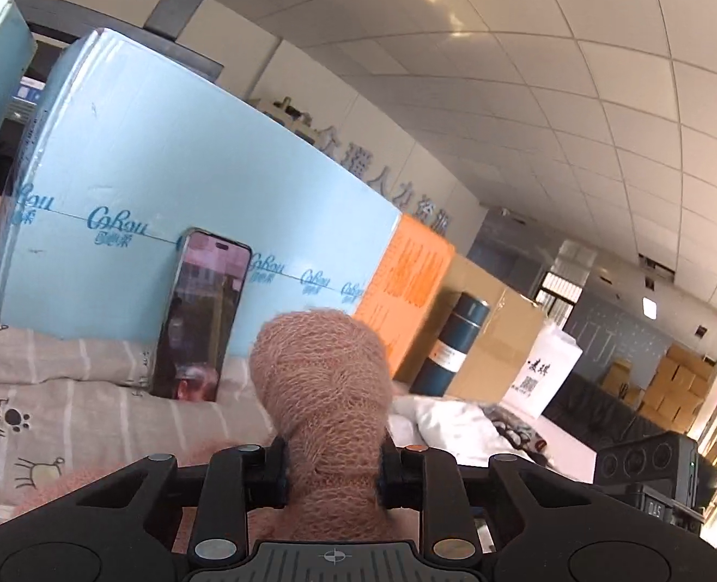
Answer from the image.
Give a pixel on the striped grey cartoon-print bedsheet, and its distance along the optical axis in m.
(x=35, y=409), 0.20 m
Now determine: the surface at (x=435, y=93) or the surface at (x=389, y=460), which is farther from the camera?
the surface at (x=435, y=93)
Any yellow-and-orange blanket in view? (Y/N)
N
